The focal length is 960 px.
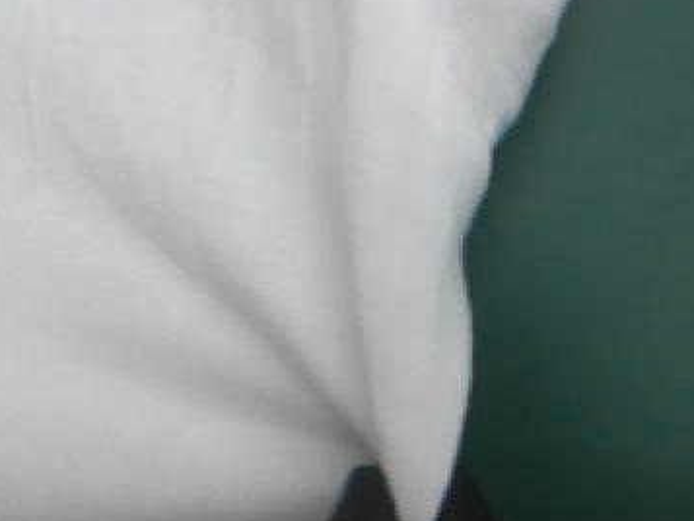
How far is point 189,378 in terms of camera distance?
5.85 inches

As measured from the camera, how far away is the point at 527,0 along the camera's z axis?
0.514ft

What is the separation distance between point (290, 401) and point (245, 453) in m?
0.011

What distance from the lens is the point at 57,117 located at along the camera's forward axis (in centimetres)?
16.1

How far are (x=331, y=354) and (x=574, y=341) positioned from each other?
1.81 inches

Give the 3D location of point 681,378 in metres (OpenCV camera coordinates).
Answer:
(0.055, 0.019, 0.156)

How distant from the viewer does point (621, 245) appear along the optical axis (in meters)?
0.159

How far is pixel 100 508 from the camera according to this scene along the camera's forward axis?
0.148 metres

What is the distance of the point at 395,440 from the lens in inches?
4.86

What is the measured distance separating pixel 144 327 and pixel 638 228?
0.270 ft

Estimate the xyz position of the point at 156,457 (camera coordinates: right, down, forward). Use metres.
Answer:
(-0.029, 0.030, 0.147)

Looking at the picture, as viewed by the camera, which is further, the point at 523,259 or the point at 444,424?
the point at 523,259

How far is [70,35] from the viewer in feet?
0.535

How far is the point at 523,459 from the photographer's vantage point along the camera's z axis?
15.9 centimetres

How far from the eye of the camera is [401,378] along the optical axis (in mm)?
126

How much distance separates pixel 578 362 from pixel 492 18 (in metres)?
0.058

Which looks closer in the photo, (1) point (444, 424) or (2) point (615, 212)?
(1) point (444, 424)

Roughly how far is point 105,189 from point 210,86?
0.024 m

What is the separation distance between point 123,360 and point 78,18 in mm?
58

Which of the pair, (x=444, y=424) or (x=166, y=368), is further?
(x=166, y=368)

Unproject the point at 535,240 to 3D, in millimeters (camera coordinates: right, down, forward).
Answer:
(32, -3, 161)
